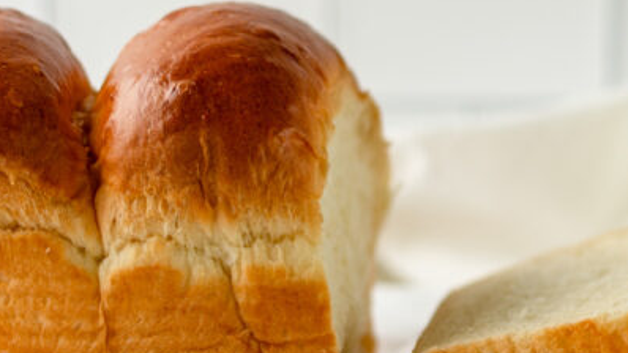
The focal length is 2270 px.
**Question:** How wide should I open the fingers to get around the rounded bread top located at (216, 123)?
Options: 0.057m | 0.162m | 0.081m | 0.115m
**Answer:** 0.081m

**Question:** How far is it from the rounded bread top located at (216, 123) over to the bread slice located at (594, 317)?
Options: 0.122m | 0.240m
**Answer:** 0.122m

